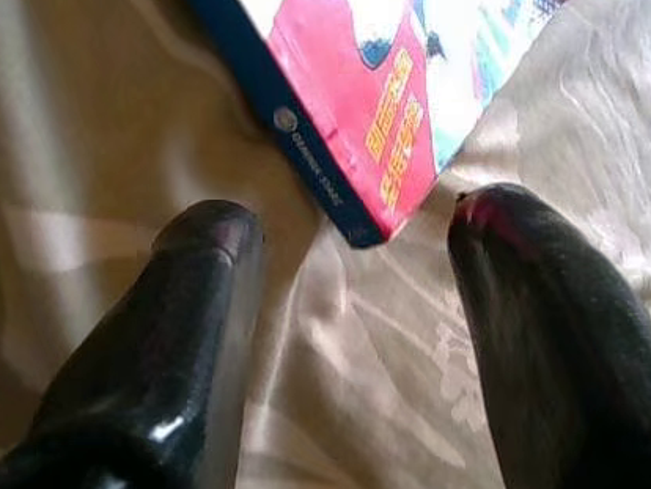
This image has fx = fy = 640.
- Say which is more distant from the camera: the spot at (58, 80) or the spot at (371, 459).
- the spot at (371, 459)
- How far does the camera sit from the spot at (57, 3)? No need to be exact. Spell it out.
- one hundred seven millimetres
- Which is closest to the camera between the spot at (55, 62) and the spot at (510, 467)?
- the spot at (510, 467)
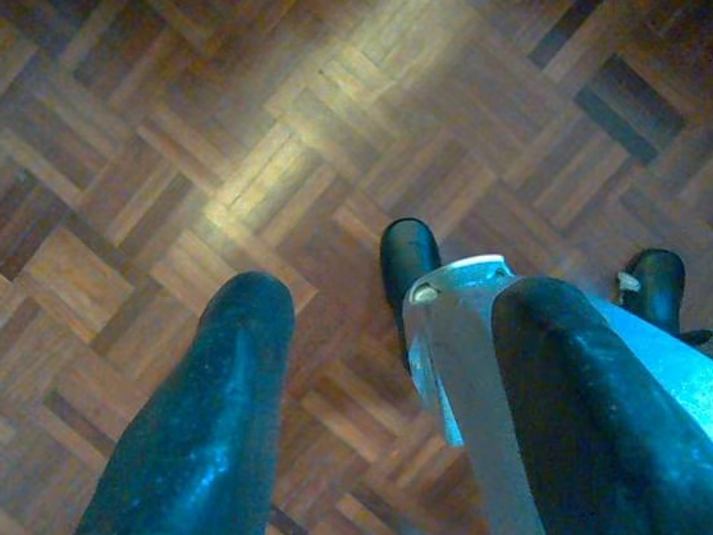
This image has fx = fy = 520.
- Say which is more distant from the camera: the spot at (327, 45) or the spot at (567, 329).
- the spot at (327, 45)
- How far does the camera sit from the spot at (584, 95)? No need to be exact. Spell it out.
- six hundred twenty-eight millimetres
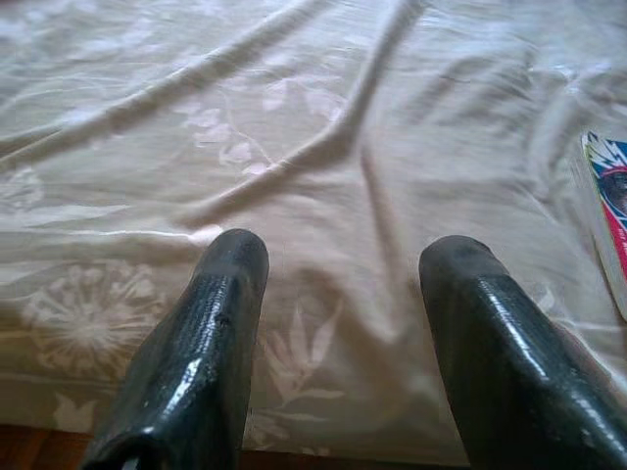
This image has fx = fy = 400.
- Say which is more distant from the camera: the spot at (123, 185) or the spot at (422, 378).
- the spot at (123, 185)
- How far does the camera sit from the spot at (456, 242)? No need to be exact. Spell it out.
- ninety-one millimetres
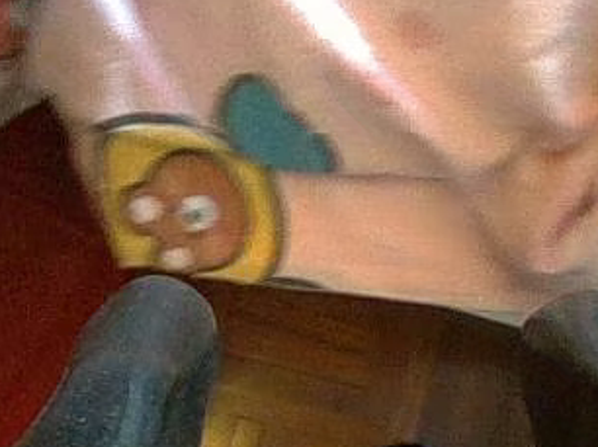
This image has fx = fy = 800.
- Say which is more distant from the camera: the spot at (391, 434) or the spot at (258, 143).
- the spot at (391, 434)
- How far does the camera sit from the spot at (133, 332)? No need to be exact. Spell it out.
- eighty-four millimetres
